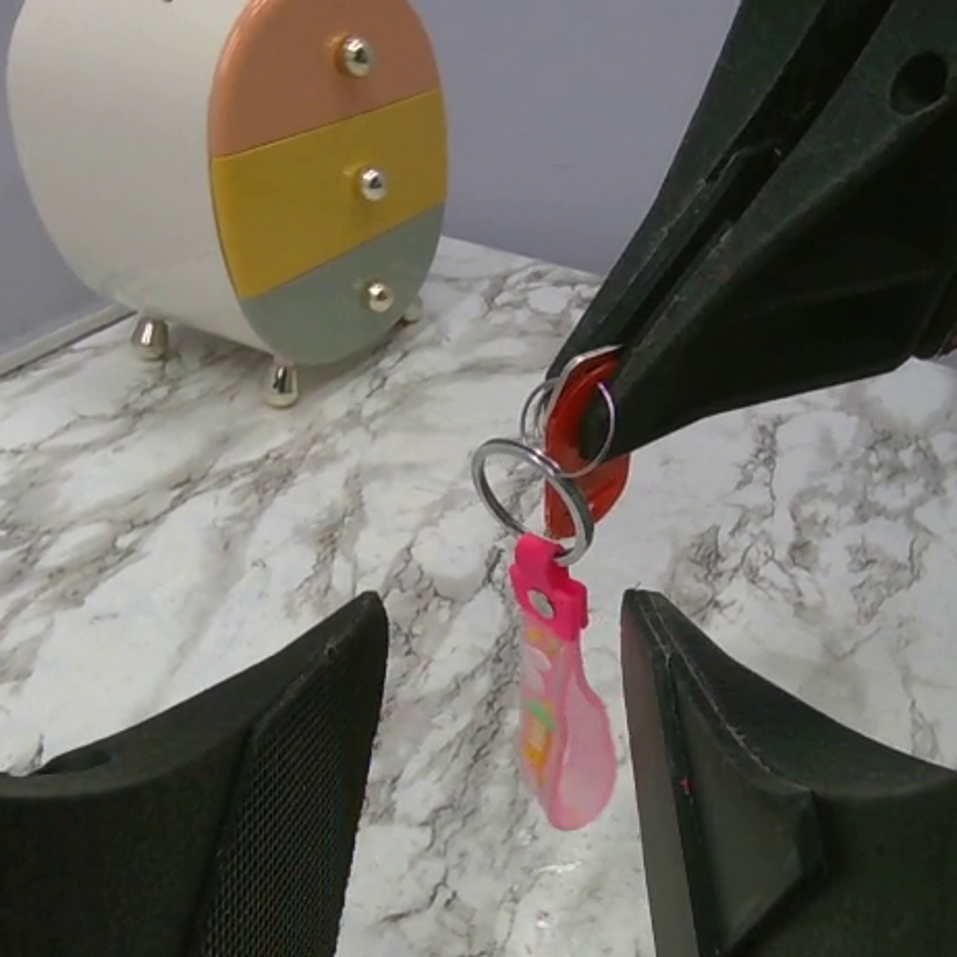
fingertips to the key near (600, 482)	3.5 centimetres
